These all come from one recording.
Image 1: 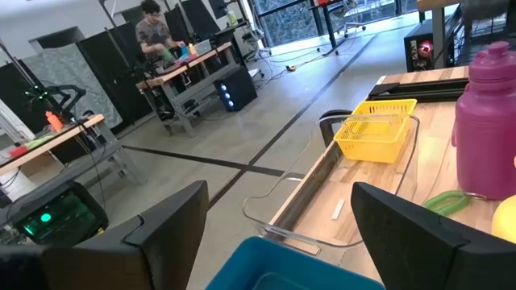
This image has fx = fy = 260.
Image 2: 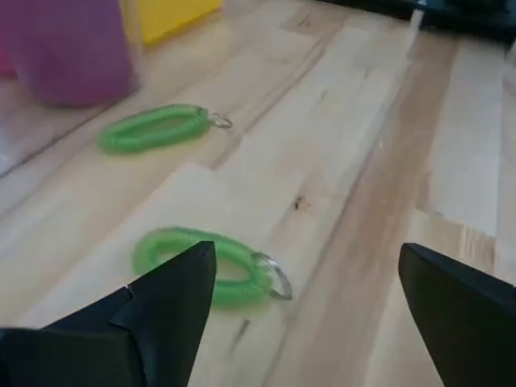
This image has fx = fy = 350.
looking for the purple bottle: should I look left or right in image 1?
right

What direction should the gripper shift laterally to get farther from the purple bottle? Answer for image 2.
right

